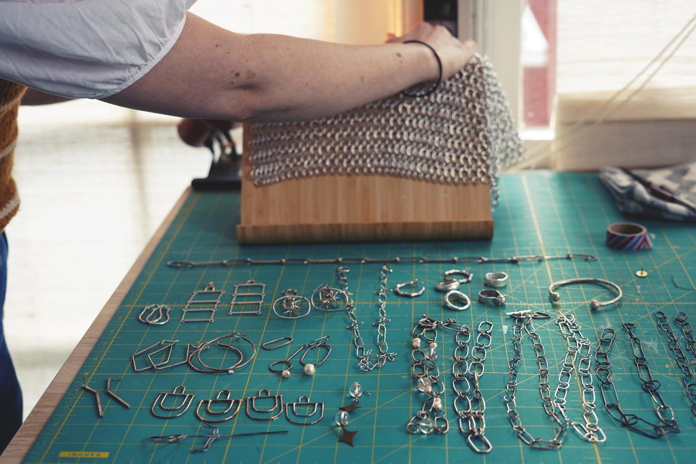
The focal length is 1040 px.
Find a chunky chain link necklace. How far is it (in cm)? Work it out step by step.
Position in the image: (470, 382)
Endpoints: (466, 326), (476, 451)
Apparent span = sqrt((476 - 466)^2 + (451 - 326)^2) = 125 px
Real span ≈ 9.9 cm
Distance = focal length * real span / apparent span = 1040 * 9.9 / 125 = 82.4 cm
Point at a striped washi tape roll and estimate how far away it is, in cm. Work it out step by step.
Position in the image: (628, 236)
Endpoints: (607, 234), (651, 239)
Apparent span = sqrt((651 - 607)^2 + (239 - 234)^2) = 44 px
Real span ≈ 4.3 cm
Distance = focal length * real span / apparent span = 1040 * 4.3 / 44 = 101.6 cm
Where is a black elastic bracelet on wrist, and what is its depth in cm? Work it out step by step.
Position in the image: (438, 77)
Endpoints: (424, 96), (428, 44)
Apparent span = sqrt((428 - 424)^2 + (96 - 44)^2) = 52 px
Real span ≈ 5.1 cm
Distance = focal length * real span / apparent span = 1040 * 5.1 / 52 = 102.0 cm
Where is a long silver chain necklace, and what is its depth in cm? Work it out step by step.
Position in the image: (365, 261)
Endpoints: (167, 265), (595, 258)
Apparent span = sqrt((595 - 167)^2 + (265 - 258)^2) = 428 px
Real span ≈ 41.7 cm
Distance = focal length * real span / apparent span = 1040 * 41.7 / 428 = 101.3 cm
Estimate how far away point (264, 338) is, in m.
0.89
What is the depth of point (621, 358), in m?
0.84
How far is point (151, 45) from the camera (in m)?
0.76
